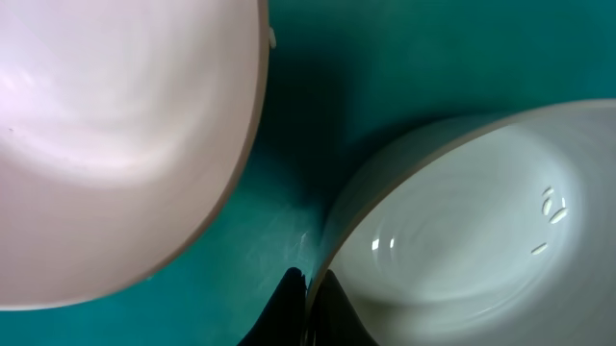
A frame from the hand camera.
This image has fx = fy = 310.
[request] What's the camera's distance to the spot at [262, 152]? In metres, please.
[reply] 0.11 metres
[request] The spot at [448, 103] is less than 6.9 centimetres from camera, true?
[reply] No
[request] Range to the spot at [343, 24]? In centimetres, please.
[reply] 10 centimetres
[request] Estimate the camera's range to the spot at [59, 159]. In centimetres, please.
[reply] 10 centimetres
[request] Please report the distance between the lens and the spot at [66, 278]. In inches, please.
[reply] 3 inches
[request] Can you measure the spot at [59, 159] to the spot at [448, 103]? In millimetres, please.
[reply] 131 millimetres
